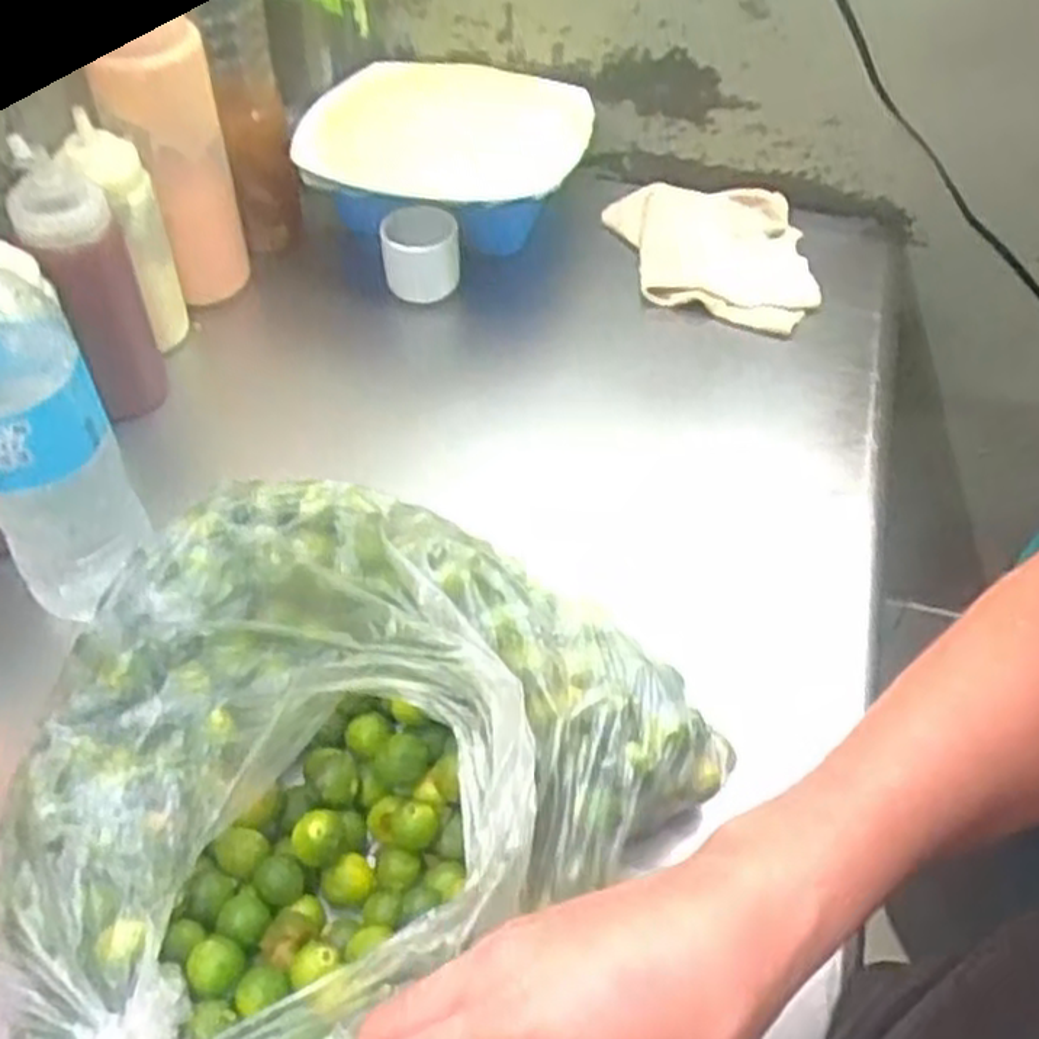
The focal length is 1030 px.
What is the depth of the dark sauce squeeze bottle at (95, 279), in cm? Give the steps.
Opposite edges: (13, 134), (152, 412)
Actual size ≈ 21.2 cm
Apparent size = √((152 - 13)² + (412 - 134)²) = 311 px
Depth = focal length × actual size / apparent size = 1030 × 21.2 / 311 = 70.2 cm
